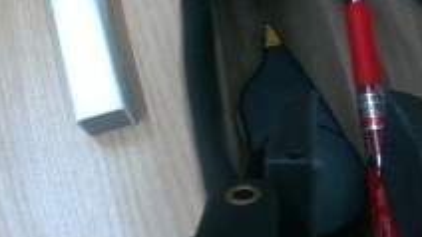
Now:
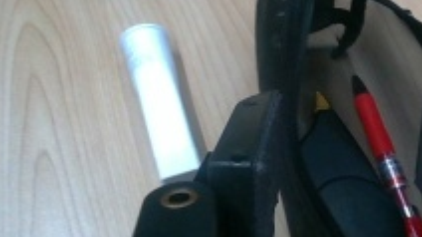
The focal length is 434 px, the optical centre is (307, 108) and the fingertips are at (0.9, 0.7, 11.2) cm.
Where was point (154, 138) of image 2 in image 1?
[71, 73]
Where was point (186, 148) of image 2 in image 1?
[108, 85]
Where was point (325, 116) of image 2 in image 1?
[276, 53]
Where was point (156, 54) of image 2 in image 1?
out of view
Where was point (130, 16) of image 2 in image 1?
out of view
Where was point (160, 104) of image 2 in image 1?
[79, 35]
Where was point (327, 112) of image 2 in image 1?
[279, 49]
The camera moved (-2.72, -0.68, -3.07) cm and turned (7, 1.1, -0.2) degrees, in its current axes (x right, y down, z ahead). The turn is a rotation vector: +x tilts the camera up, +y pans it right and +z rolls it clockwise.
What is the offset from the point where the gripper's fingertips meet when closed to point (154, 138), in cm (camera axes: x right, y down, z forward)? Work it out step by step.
In image 1: (71, 73)
Lens distortion: small
Without the rotation = (71, 73) rotated by (-7, -1.1, 0.2) degrees = (61, 125)
Parallax in x = 61 - 154 = -93 px
Pixels from centre = 61 - 307 = -246 px
Depth = (focal length * move right - pixels from centre * move ahead) / parallax = (434 * (-2.72) - (-246) * (-3.07)) / (-93) = (-1180.48 - 755.22) / (-93) = -1935.7 / (-93) = 20.8 cm
Right of the camera = (x - centre x) * depth / focal length = (154 - 307) * 20.8 / 434 = -7.3 cm
Down from the camera = (y - centre y) * depth / focal length = (138 - 108) * 20.8 / 434 = 1.4 cm
From the fingertips = (right, down, depth) - fingertips = (-7.3, 1.4, 20.8) - (0.9, 0.7, 11.2) = (-8.2, 0.7, 9.6) cm
Between the fingers? no
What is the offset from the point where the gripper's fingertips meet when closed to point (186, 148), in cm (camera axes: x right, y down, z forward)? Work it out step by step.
In image 1: (108, 85)
Lens distortion: small
Without the rotation = (108, 85) rotated by (-7, -1.1, 0.2) degrees = (98, 137)
Parallax in x = 98 - 186 = -88 px
Pixels from centre = 98 - 307 = -209 px
Depth = (focal length * move right - pixels from centre * move ahead) / parallax = (434 * (-2.72) - (-209) * (-3.07)) / (-88) = (-1180.48 - 641.63) / (-88) = -1822.11 / (-88) = 20.7 cm
Right of the camera = (x - centre x) * depth / focal length = (186 - 307) * 20.7 / 434 = -5.8 cm
Down from the camera = (y - centre y) * depth / focal length = (148 - 108) * 20.7 / 434 = 1.9 cm
From the fingertips = (right, down, depth) - fingertips = (-5.8, 1.9, 20.7) - (0.9, 0.7, 11.2) = (-6.7, 1.2, 9.5) cm
Between the fingers? no
